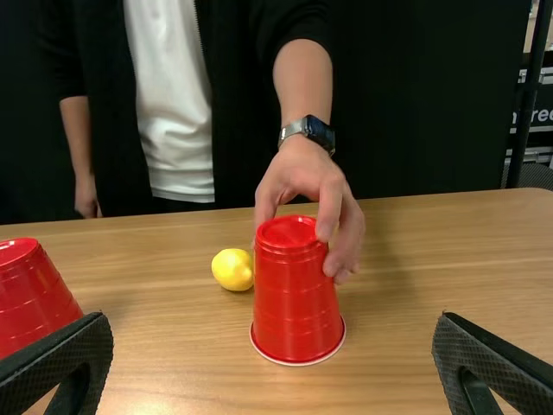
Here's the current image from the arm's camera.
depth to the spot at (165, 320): 38 cm
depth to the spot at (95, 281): 46 cm
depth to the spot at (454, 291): 37 cm
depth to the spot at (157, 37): 57 cm
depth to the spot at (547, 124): 192 cm
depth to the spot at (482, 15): 72 cm
